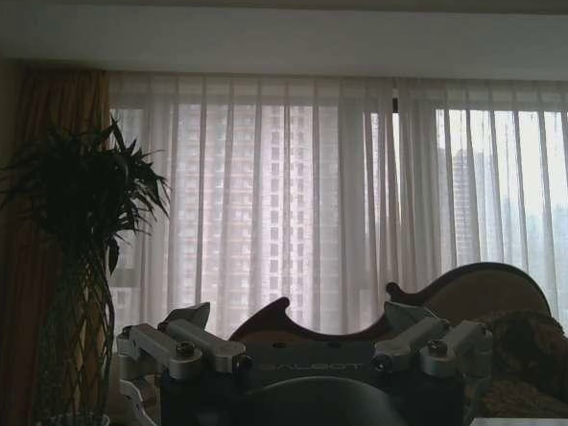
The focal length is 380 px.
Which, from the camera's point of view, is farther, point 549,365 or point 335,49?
point 335,49

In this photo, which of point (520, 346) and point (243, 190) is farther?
point (243, 190)

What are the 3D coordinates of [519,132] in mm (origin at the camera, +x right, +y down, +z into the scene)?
(1661, -564, 2688)

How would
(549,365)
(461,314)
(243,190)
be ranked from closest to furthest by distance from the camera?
(549,365) < (461,314) < (243,190)

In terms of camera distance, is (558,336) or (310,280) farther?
(310,280)

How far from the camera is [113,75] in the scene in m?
2.525

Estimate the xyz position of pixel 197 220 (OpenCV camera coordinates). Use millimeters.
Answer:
(-570, 48, 2486)

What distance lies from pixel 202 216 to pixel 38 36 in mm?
1326

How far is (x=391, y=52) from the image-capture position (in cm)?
219.3

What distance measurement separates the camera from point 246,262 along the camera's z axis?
2461 millimetres

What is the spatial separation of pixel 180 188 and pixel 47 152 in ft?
3.132

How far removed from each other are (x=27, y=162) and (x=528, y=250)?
2.969 meters

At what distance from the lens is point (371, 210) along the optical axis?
255.5 cm

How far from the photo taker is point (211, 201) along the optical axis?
250.8cm

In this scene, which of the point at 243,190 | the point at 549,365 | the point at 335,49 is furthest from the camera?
the point at 243,190

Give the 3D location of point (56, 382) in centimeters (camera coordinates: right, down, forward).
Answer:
(-110.3, 82.1, 178.5)

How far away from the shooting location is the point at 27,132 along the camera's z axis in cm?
234.0

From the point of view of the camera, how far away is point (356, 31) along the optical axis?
1.967m

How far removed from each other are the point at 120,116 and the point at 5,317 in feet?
4.687

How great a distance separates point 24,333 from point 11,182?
89.9 cm

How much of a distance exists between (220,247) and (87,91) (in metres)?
1.308

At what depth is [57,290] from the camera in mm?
1691

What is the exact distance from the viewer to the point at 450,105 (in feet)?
8.883
